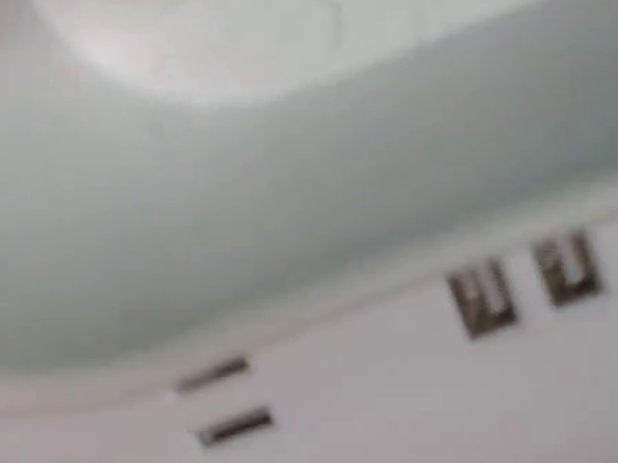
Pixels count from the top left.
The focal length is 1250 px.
Prompt: Point (533, 9) is how far from the camera?
Response: approx. 4.6 inches

Prompt: Please report the distance between the lens and point (473, 241).
Response: approx. 2.7 inches

Prompt: How far does point (604, 410) lie from the point of view of this shot?
Response: approx. 5.0 inches

Prompt: Quick check: how far is point (533, 9) from point (99, 61)?
Response: approx. 1.6 inches

Prompt: From the viewpoint of this shot, is point (86, 13) under 9 inches away?
Response: yes

